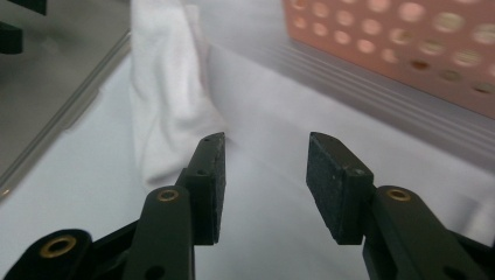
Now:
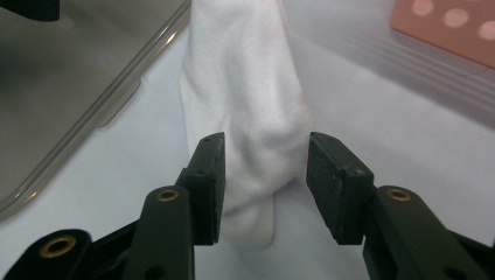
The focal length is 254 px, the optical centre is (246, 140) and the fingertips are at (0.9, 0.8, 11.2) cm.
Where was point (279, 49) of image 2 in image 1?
[190, 59]
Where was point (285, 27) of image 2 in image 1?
[197, 42]
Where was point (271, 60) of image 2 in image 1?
[183, 67]
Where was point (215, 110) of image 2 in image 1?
[152, 107]
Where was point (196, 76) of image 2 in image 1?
[138, 83]
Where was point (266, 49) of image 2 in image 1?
[180, 59]
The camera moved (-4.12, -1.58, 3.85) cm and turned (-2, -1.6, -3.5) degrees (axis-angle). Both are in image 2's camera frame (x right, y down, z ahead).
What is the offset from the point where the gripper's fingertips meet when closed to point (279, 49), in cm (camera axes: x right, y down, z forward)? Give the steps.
Same point in image 1: (190, 59)
Lens distortion: small
Corrected for the turn = (190, 59) rotated by (2, 1.6, 3.5) degrees = (202, 47)
Disparity in x = 202 - 279 = -77 px
Pixels from centre = 202 - 246 = -44 px
Depth = (focal length × move right - pixels from centre × move ahead) / disparity = (254 × (-4.12) - (-44) × 3.85) / (-77) = (-1046.48 - (-169.4)) / (-77) = -877.08 / (-77) = 11.4 cm
Right of the camera = (x - centre x) × depth / focal length = (279 - 246) × 11.4 / 254 = 1.5 cm
Down from the camera = (y - centre y) × depth / focal length = (49 - 140) × 11.4 / 254 = -4.1 cm
Offset = (right, down, depth) - fingertips = (1.5, -4.1, 11.4) - (0.9, 0.8, 11.2) = (0.6, -4.9, 0.2) cm
Between the fingers? no
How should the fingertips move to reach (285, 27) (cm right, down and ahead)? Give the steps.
Same point in image 1: (197, 42)
Lens distortion: small
Corrected for the turn = (197, 42) rotated by (2, 1.6, 3.5) degrees = (210, 30)
Disparity in x = 210 - 285 = -75 px
Pixels from centre = 210 - 246 = -36 px
Depth = (focal length × move right - pixels from centre × move ahead) / disparity = (254 × (-4.12) - (-36) × 3.85) / (-75) = (-1046.48 - (-138.6)) / (-75) = -907.88 / (-75) = 12.1 cm
Right of the camera = (x - centre x) × depth / focal length = (285 - 246) × 12.1 / 254 = 1.9 cm
Down from the camera = (y - centre y) × depth / focal length = (27 - 140) × 12.1 / 254 = -5.4 cm
Offset = (right, down, depth) - fingertips = (1.9, -5.4, 12.1) - (0.9, 0.8, 11.2) = (1.0, -6.2, 0.9) cm
Between the fingers? no
